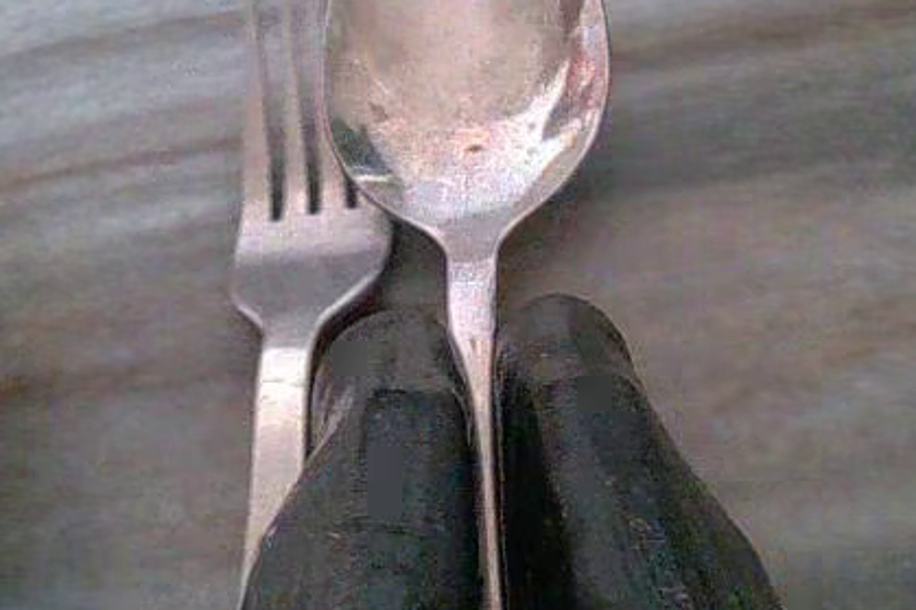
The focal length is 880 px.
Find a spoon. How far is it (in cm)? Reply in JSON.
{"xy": [468, 60], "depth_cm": 12.4}
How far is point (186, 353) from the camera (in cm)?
11.5
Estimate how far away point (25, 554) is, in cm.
10.2
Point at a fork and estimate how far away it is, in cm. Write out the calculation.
Location: (311, 241)
Edge pixels: (231, 290), (360, 298)
Size in pixels = sqrt((360 - 231)**2 + (298 - 290)**2) = 129 px
Physical size ~ 1.7 cm
Distance from the camera = focal length * physical size / size in pixels = 880 * 1.7 / 129 = 11.6 cm
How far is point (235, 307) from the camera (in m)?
0.12
